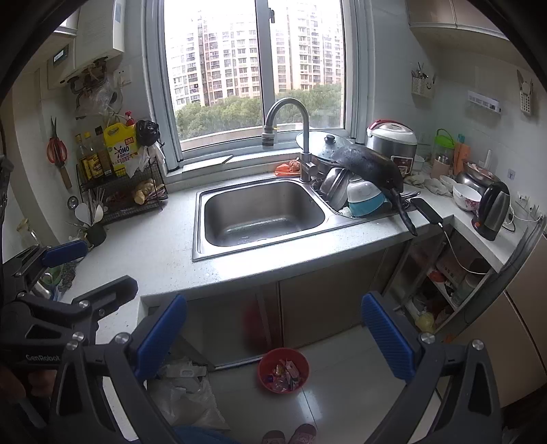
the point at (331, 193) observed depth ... 0.700 m
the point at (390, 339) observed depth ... 0.074 m
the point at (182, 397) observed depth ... 0.563 m
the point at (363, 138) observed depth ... 0.960 m
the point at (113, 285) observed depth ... 0.096 m
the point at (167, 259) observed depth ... 0.504 m
